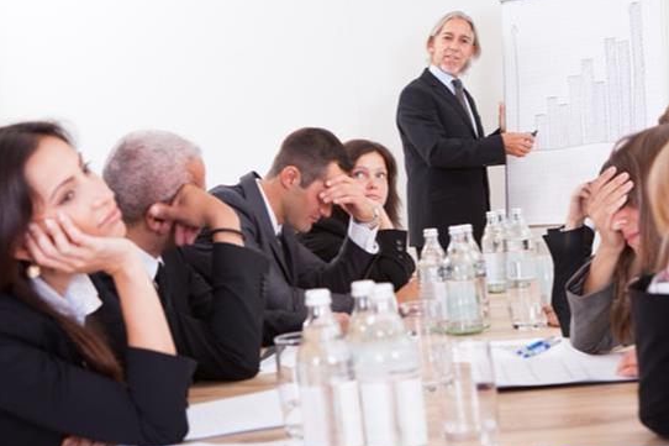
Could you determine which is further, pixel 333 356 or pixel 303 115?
pixel 303 115

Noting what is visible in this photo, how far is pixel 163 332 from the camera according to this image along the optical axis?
56.0 inches

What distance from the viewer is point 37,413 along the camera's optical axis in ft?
4.34

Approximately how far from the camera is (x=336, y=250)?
11.2ft

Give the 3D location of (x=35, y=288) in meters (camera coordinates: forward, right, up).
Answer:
(1.45, -0.49, -0.11)

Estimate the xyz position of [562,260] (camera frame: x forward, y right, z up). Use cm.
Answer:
(209, 53, -9)

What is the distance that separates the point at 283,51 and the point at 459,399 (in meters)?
3.99

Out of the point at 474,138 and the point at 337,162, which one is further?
the point at 474,138

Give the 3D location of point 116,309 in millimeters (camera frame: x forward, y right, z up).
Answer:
(1746, -427, -169)

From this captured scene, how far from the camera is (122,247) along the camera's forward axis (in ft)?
4.76

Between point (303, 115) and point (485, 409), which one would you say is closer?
point (485, 409)

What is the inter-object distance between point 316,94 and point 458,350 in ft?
12.8

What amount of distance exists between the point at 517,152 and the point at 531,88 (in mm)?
422

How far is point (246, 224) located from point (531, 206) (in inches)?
91.2

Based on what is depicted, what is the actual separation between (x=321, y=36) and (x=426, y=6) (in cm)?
59

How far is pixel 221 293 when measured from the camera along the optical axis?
5.97 ft

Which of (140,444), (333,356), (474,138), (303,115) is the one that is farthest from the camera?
(303,115)

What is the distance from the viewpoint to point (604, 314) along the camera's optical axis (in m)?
1.67

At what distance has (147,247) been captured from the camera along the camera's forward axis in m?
2.01

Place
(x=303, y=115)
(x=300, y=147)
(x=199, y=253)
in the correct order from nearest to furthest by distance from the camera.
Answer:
(x=199, y=253), (x=300, y=147), (x=303, y=115)

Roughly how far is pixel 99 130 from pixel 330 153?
2645mm

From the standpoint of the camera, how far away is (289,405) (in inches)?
50.9

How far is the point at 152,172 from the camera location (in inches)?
77.9
